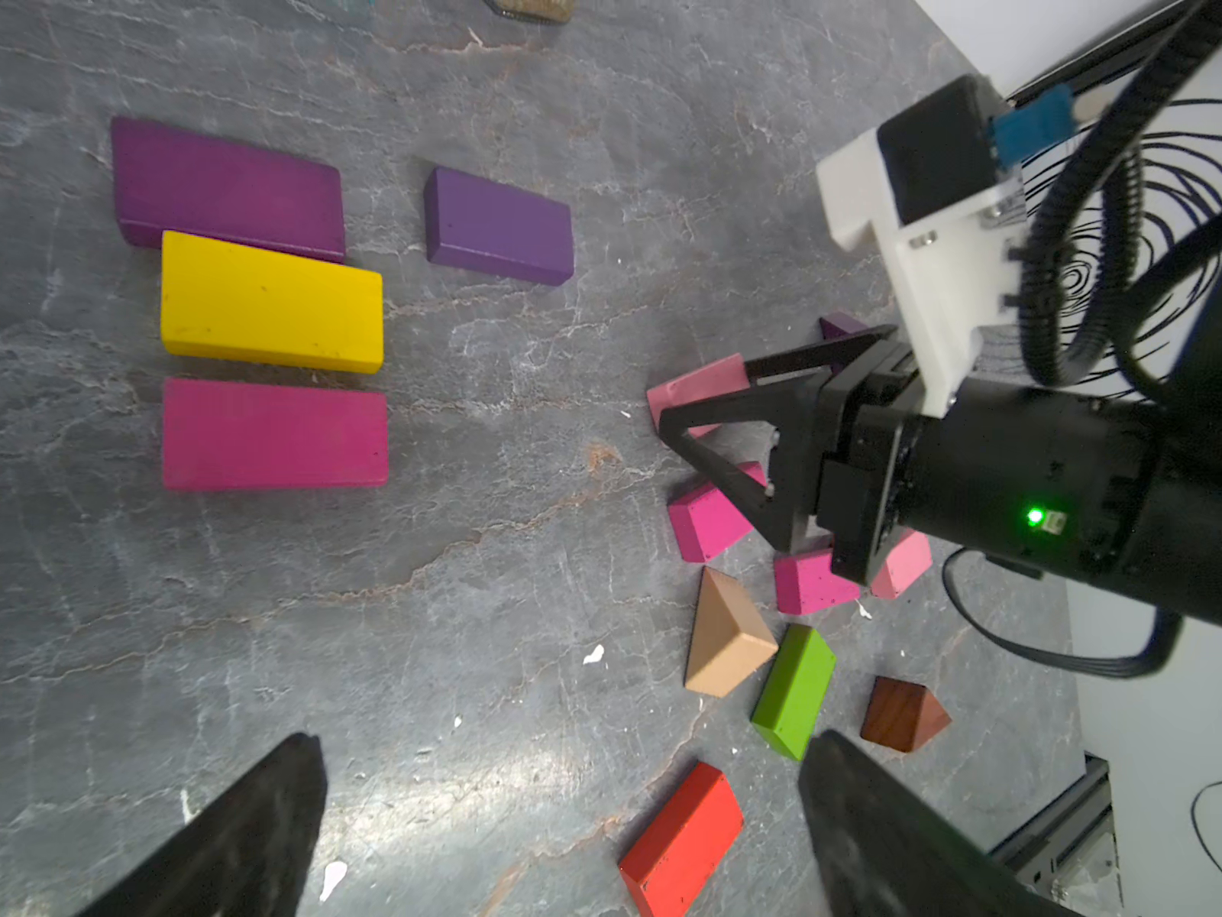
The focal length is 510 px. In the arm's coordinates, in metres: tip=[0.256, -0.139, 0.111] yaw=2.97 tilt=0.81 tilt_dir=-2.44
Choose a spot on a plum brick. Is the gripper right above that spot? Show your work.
Plum brick: at (227, 187)
Where the gripper would land: (395, 649)
Error right in the picture ≈ -0.059 m
Error up in the picture ≈ 0.135 m
Picture right, in the arm's axes = (cos(yaw), sin(yaw)) = (cos(2.97), sin(2.97)) = (-0.985, 0.171)
Picture up, in the arm's axes = (-sin(yaw), cos(yaw)) = (-0.171, -0.985)
Move = error right × picture right + error up × picture up = -0.059 × (-0.985, 0.171) + 0.135 × (-0.171, -0.985) = (0.035, -0.143) m
Goal = tip + move = (0.256, -0.139) + (0.035, -0.143) = (0.291, -0.282) m
Length of the move = √(0.035² + (-0.143)²) = 0.147 m
Lined up (within 0.02 m)? 0.147 ≥ 0.02, so no
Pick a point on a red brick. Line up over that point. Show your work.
Red brick: at (684, 833)
Where the gripper would land: (395, 649)
Error right in the picture ≈ 0.122 m
Error up in the picture ≈ -0.083 m
Picture right, in the arm's axes = (cos(yaw), sin(yaw)) = (cos(2.97), sin(2.97)) = (-0.985, 0.171)
Picture up, in the arm's axes = (-sin(yaw), cos(yaw)) = (-0.171, -0.985)
Move = error right × picture right + error up × picture up = 0.122 × (-0.985, 0.171) + (-0.083) × (-0.171, -0.985) = (-0.106, 0.103) m
Goal = tip + move = (0.256, -0.139) + (-0.106, 0.103) = (0.150, -0.036) m
Length of the move = √((-0.106)² + 0.103²) = 0.148 m
Lined up to begin with (within 0.02 m)? 0.148 ≥ 0.02, so no
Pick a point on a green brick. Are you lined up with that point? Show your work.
Green brick: at (793, 688)
Where the gripper would land: (395, 649)
Error right in the picture ≈ 0.204 m
Error up in the picture ≈ -0.039 m
Picture right, in the arm's axes = (cos(yaw), sin(yaw)) = (cos(2.97), sin(2.97)) = (-0.985, 0.171)
Picture up, in the arm's axes = (-sin(yaw), cos(yaw)) = (-0.171, -0.985)
Move = error right × picture right + error up × picture up = 0.204 × (-0.985, 0.171) + (-0.039) × (-0.171, -0.985) = (-0.194, 0.073) m
Goal = tip + move = (0.256, -0.139) + (-0.194, 0.073) = (0.062, -0.066) m
Length of the move = √((-0.194)² + 0.073²) = 0.207 m
Lined up (within 0.02 m)? 0.207 ≥ 0.02, so no
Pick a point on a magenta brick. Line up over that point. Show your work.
Magenta brick: at (273, 432)
Where the gripper would land: (395, 649)
Error right in the picture ≈ -0.043 m
Error up in the picture ≈ 0.067 m
Picture right, in the arm's axes = (cos(yaw), sin(yaw)) = (cos(2.97), sin(2.97)) = (-0.985, 0.171)
Picture up, in the arm's axes = (-sin(yaw), cos(yaw)) = (-0.171, -0.985)
Move = error right × picture right + error up × picture up = -0.043 × (-0.985, 0.171) + 0.067 × (-0.171, -0.985) = (0.031, -0.073) m
Goal = tip + move = (0.256, -0.139) + (0.031, -0.073) = (0.287, -0.212) m
Length of the move = √(0.031² + (-0.073)²) = 0.079 m
Lined up to begin with (within 0.02 m)? 0.079 ≥ 0.02, so no
